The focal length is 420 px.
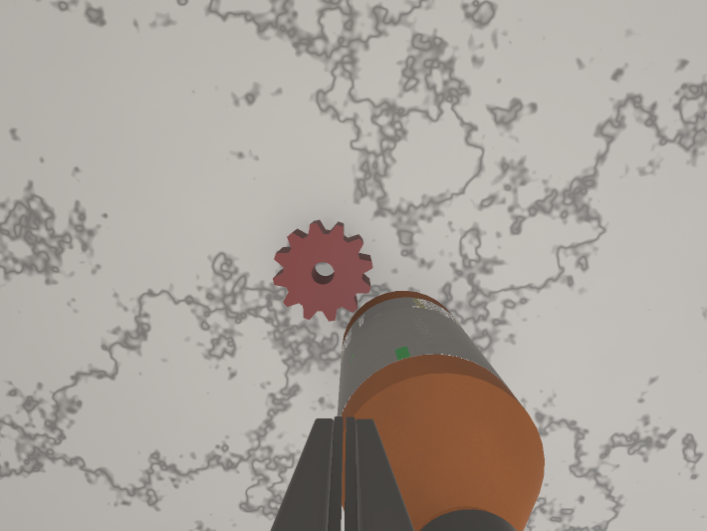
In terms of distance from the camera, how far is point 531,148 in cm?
22.5

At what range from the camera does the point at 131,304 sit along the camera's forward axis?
240 mm

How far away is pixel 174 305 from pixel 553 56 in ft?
0.797

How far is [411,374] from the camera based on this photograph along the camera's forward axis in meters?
0.136

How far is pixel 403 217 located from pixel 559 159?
8.8 centimetres

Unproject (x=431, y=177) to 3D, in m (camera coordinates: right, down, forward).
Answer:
(0.042, -0.047, 0.228)

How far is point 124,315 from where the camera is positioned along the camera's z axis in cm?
24.1

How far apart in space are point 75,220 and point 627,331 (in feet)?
1.041

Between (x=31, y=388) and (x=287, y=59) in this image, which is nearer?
(x=287, y=59)

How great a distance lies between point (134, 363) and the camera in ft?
0.810

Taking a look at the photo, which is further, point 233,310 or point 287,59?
point 233,310

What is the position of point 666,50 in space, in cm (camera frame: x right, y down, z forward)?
(16.0, -11.0, 21.6)

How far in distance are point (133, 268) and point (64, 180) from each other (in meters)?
0.058

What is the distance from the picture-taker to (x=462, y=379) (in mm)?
132

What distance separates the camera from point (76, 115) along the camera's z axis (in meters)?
0.221

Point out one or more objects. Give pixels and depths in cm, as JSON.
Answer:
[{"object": "bottle", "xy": [440, 418], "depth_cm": 12.3}, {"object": "gear", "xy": [317, 284], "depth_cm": 21.6}]

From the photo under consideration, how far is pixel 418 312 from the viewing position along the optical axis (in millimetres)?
198

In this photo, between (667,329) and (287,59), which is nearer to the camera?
(287,59)
